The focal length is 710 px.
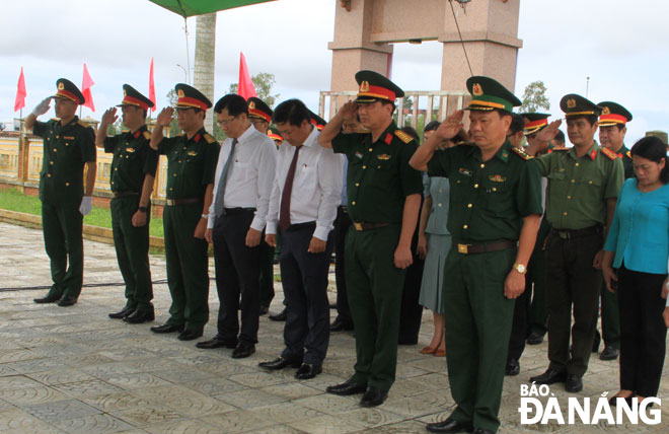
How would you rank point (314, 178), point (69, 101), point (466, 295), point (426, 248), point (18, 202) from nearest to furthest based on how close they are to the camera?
1. point (466, 295)
2. point (314, 178)
3. point (426, 248)
4. point (69, 101)
5. point (18, 202)

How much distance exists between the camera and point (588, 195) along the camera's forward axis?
477 cm

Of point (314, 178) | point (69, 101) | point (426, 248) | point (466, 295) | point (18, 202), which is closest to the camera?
point (466, 295)

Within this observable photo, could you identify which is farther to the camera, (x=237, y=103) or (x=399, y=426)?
(x=237, y=103)

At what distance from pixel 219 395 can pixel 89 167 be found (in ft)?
11.1

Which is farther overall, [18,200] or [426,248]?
[18,200]

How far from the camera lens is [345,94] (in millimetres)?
8516

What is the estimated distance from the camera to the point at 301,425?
12.4 ft

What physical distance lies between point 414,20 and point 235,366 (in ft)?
16.7

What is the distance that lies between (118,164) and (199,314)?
1.53 m

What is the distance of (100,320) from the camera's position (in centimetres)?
620

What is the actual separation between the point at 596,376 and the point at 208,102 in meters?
3.63

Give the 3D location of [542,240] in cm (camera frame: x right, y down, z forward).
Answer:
(176, 20, 604)

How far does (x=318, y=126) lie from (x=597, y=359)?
9.75ft

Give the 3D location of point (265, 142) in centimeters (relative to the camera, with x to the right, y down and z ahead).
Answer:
(-52, -55, 530)

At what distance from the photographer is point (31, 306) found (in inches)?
262

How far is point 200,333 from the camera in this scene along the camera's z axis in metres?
5.74

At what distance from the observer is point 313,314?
15.7 ft

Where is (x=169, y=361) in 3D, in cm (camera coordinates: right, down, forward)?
(-115, 101, 500)

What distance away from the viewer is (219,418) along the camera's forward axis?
12.6ft

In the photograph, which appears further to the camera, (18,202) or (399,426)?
(18,202)

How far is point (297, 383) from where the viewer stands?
4578 mm

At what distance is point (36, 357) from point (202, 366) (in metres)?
1.14
